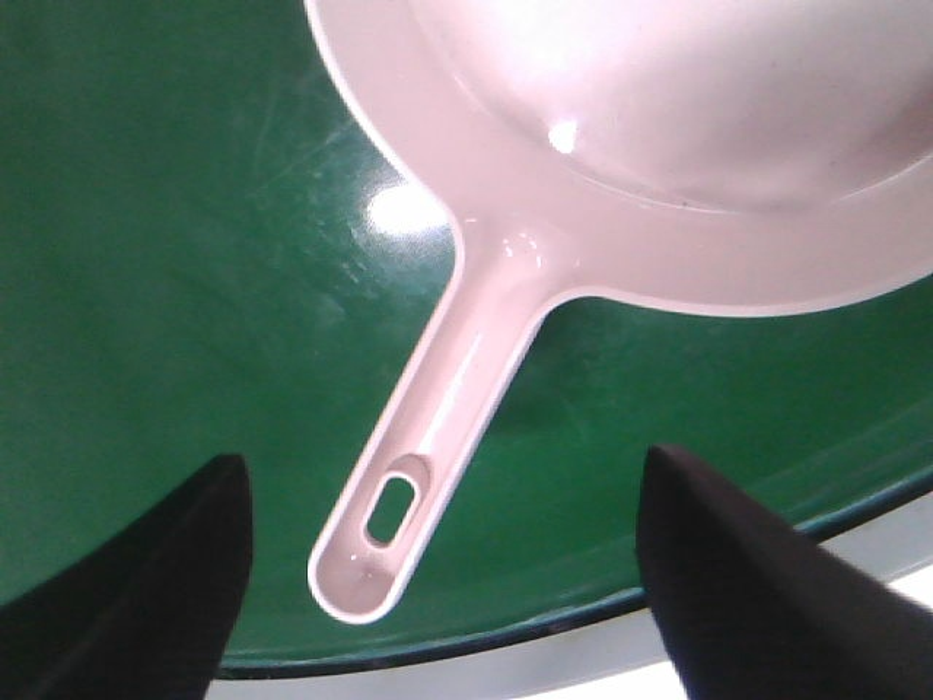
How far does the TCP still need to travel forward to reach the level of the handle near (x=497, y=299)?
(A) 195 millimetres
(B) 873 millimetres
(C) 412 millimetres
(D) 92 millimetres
D
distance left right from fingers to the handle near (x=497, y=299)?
right by 16 millimetres
